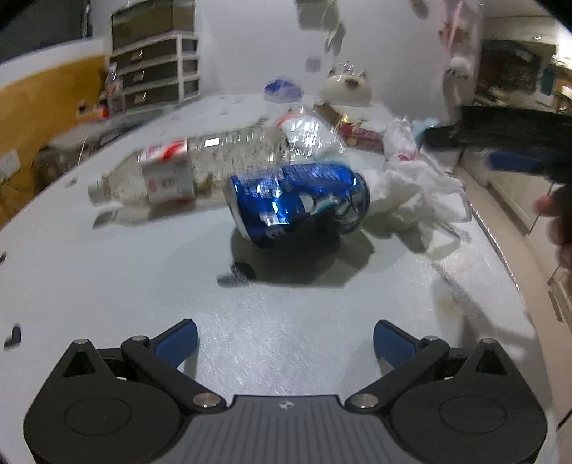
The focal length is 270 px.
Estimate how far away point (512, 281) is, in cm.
19.0
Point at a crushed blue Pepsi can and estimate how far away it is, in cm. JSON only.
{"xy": [272, 202], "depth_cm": 17.8}
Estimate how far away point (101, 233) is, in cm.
23.9
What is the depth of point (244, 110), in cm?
65.8
